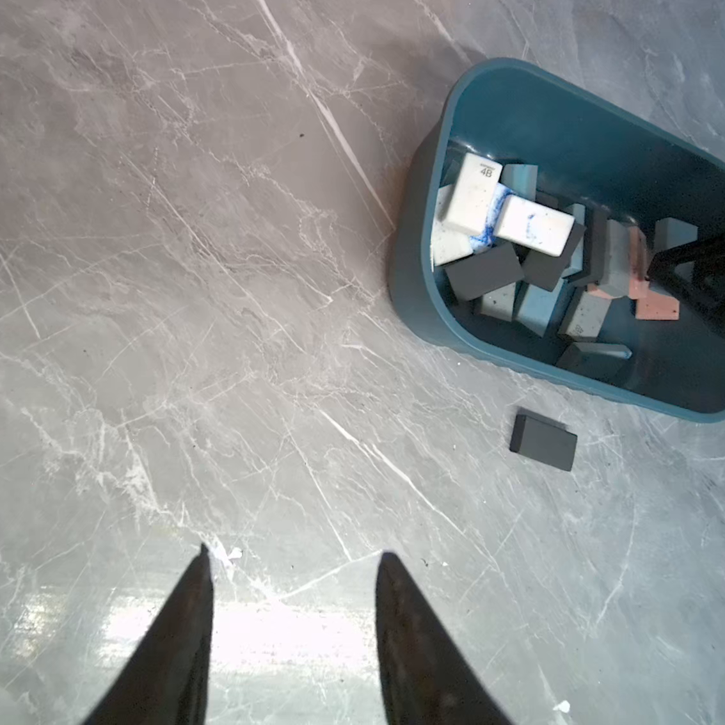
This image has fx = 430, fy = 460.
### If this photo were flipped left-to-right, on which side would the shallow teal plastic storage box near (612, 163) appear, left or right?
left

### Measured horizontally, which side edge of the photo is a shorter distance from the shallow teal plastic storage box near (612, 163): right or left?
right

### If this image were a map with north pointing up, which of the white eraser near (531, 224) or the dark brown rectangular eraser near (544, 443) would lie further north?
the white eraser

